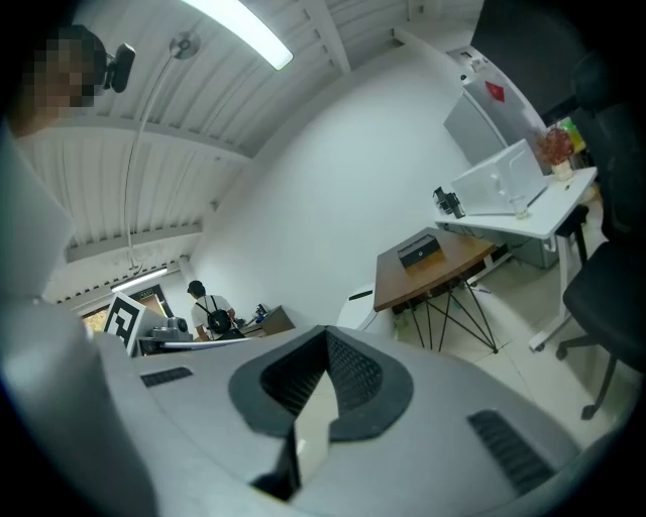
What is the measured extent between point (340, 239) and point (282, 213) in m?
0.814

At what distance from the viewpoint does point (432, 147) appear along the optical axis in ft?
3.604

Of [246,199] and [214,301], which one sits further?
[246,199]

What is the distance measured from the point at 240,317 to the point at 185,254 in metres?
2.241

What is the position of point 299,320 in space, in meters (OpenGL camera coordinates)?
(-0.380, -0.983, -2.186)

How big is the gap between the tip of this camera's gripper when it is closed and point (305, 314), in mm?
2174

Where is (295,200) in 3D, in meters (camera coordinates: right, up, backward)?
(-0.347, 0.658, -1.736)

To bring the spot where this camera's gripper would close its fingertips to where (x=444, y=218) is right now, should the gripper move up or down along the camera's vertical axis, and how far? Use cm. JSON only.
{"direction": "up", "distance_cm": 37.2}

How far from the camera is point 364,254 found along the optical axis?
1.610 metres

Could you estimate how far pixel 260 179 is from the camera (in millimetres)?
1839

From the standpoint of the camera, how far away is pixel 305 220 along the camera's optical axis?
5.764 feet

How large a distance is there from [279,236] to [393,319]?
1665mm

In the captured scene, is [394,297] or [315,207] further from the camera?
[315,207]

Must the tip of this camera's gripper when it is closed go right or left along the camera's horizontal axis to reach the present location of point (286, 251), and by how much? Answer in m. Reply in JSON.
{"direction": "left", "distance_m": 0.494}

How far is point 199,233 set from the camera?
2.565m

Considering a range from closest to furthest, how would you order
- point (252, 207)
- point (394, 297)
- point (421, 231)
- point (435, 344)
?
point (394, 297) → point (435, 344) → point (421, 231) → point (252, 207)

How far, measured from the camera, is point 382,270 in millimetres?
1067

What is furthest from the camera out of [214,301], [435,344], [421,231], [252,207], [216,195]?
[216,195]

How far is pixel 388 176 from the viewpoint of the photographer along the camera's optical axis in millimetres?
1334

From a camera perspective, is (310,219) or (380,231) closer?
(380,231)

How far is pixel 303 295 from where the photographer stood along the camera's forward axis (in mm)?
2034

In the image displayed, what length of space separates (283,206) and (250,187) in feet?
2.101

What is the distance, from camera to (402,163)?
1.250 meters

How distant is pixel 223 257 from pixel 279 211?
5.065 ft

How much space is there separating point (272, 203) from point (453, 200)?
189.6cm

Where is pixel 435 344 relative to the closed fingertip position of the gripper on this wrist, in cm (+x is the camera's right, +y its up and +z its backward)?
(87.8, -64.7, -83.2)

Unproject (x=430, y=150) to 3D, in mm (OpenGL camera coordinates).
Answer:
(1016, 1004, -1115)
